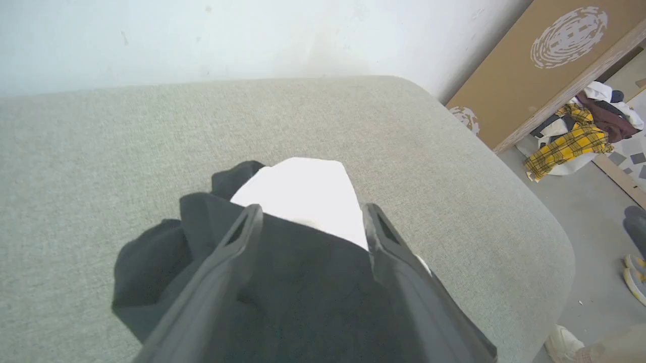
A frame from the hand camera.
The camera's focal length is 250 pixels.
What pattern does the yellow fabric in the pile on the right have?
Plaid, with dark lines
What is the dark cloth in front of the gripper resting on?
The dark cloth is resting on a grey tabletop with a rounded corner.
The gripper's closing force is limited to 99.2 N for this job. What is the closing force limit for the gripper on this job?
The gripper's closing force is limited to 99.2 N.
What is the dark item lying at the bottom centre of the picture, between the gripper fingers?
A piece of dark fabric
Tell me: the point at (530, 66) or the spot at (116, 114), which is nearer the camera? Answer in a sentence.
Of the two, the point at (530, 66) and the spot at (116, 114), the one nearest the camera is the spot at (116, 114).
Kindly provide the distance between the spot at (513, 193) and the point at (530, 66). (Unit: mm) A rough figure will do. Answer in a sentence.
The straight-line distance between the spot at (513, 193) and the point at (530, 66) is 578 millimetres.
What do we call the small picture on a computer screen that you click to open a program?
An icon
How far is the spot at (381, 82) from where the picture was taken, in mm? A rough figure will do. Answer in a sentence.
In camera coordinates, the spot at (381, 82) has a depth of 498 millimetres.
